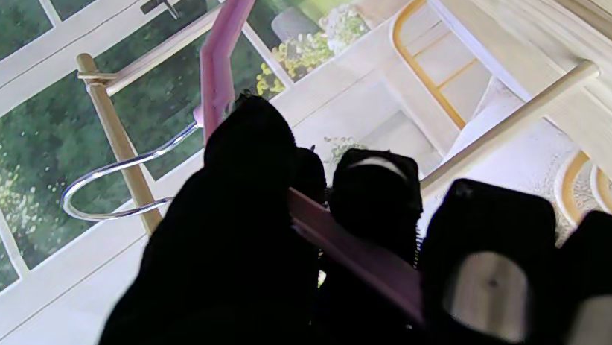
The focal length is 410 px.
The camera depth at the spot at column 578, row 103 is 33 centimetres.
In this image, the depth of the spot at column 62, row 138 is roughly 54 centimetres.
The spot at column 91, row 206 sits 52 centimetres from the camera.
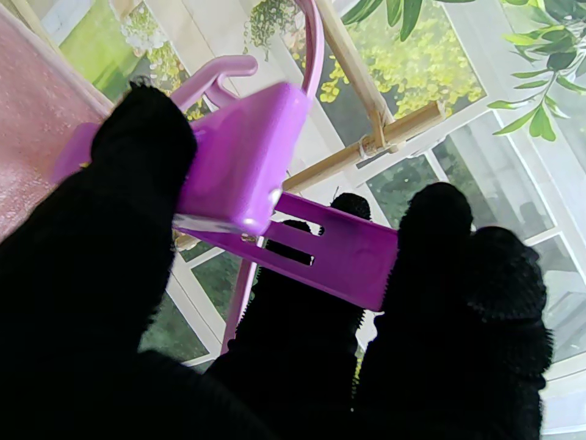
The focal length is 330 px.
The camera depth at the spot at column 454, row 173 is 42 centimetres.
In this image, the depth of the spot at column 74, row 51 is roughly 47 centimetres.
The spot at column 557, row 172 sits 40 centimetres from the camera.
